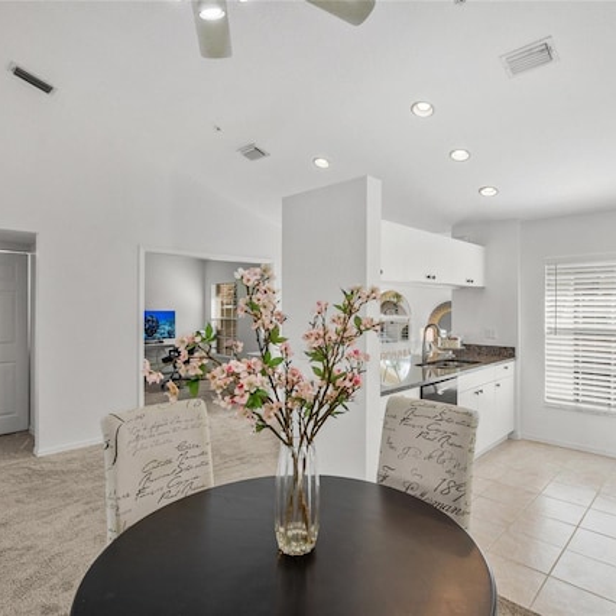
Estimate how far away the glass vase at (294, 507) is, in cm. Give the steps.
Edge pixels: (301, 448), (298, 556)
Real size ≈ 28.4 cm
Size in pixels = √((301 - 298)² + (556 - 448)²) = 108 px
Focal length ≈ 430 px
Depth = focal length · real size / size in pixels = 430 · 28.4 / 108 = 113.1 cm
